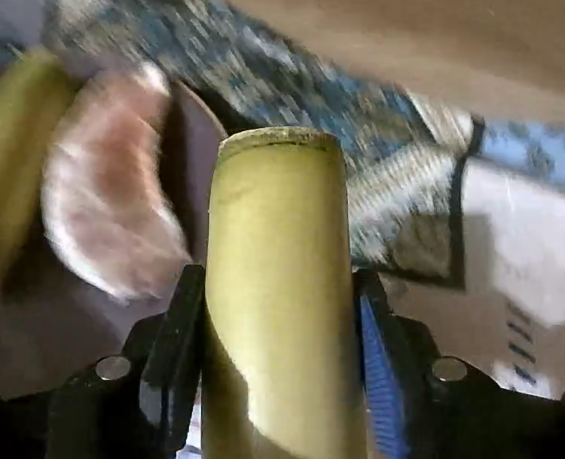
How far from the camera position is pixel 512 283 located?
0.677 feet

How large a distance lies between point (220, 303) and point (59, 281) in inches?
4.17

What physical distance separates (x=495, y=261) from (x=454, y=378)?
15.4 centimetres

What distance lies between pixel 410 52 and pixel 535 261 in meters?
0.129

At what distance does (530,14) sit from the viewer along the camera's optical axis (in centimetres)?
18.7

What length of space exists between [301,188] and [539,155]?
0.501 feet

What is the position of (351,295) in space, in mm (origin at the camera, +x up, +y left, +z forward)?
(-16, -17, 112)

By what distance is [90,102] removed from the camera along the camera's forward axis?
20.2 centimetres

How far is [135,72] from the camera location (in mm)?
223

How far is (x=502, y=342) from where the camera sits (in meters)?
0.186

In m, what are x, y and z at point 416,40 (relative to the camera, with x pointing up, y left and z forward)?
(0.097, -0.071, 0.222)

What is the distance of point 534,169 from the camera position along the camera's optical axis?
204 mm

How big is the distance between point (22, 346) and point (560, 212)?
10.67 inches

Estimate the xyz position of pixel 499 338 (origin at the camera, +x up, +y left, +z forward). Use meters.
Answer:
(-0.051, -0.095, 0.187)

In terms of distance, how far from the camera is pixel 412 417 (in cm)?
7.1

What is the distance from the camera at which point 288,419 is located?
3.67 inches

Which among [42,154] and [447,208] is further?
[447,208]

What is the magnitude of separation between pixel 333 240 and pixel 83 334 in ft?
0.356

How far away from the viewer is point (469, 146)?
0.210 meters

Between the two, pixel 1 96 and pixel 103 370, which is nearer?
pixel 103 370

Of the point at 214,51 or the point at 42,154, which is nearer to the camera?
the point at 42,154

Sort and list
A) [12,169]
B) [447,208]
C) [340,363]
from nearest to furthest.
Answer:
[340,363] < [12,169] < [447,208]

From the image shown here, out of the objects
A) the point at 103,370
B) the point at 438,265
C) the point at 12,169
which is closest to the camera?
the point at 103,370
